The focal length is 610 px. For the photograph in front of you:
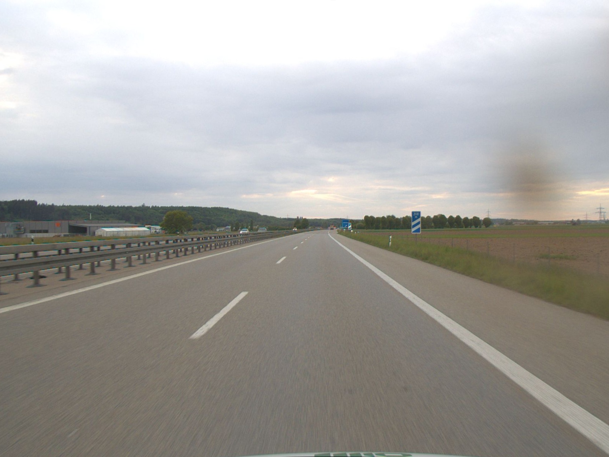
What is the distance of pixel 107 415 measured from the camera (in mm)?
5175

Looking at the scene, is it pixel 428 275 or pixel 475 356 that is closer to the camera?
pixel 475 356

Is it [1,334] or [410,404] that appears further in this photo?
[1,334]

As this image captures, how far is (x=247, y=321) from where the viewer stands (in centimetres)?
1014

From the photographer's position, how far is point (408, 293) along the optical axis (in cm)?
1470

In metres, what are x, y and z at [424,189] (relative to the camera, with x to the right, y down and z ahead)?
(8.57, -2.67, 43.57)

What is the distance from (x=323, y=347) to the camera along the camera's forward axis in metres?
8.06

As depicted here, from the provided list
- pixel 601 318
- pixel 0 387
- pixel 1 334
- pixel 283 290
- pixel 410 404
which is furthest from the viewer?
pixel 283 290

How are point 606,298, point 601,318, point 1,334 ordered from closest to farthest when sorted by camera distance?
point 1,334 < point 601,318 < point 606,298

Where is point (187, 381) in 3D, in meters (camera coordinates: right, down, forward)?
(-1.18, 1.47, 6.29)

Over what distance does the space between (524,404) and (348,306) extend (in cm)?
698

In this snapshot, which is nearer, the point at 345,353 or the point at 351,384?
the point at 351,384

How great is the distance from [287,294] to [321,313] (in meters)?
3.23

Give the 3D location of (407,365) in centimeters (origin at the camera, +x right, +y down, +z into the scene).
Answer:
(117, 148, 695)

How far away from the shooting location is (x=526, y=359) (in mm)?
7271

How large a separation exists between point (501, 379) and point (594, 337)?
3.33 metres

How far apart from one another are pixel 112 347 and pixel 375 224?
36521mm

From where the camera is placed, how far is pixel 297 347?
8040 mm

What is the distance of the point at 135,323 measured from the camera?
32.6 feet

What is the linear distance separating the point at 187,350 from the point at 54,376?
170 centimetres

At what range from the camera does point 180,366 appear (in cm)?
692

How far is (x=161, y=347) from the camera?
26.3ft

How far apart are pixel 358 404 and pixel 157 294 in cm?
961
